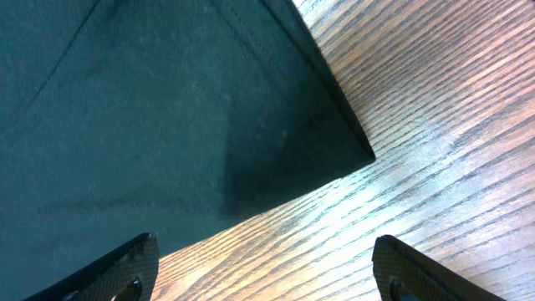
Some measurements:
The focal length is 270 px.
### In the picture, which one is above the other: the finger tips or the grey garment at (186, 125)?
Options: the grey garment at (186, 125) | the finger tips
the grey garment at (186, 125)

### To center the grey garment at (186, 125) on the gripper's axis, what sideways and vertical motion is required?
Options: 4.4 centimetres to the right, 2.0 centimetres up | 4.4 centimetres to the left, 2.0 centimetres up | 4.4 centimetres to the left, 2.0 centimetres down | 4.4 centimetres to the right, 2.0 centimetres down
4.4 centimetres to the left, 2.0 centimetres up

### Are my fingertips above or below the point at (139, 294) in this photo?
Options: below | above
above

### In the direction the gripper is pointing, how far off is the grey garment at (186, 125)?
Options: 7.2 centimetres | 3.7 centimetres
7.2 centimetres

